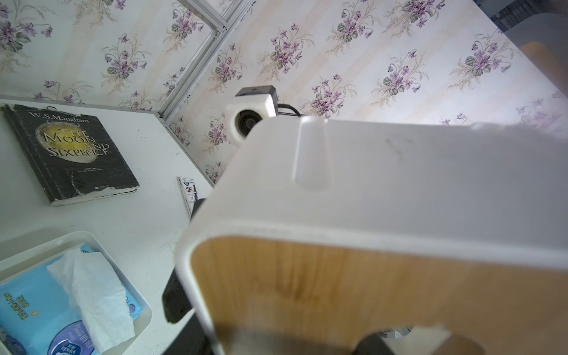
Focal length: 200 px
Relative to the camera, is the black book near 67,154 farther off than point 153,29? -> No
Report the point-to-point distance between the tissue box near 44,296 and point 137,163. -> roughly 36.4 cm
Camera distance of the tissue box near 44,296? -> It's about 24.5 cm away.
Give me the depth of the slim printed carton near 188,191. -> Depth: 61.0 cm.
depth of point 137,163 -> 54.9 cm, roughly.
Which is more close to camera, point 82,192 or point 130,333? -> Point 130,333 is in front.
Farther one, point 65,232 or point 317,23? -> My answer is point 317,23.
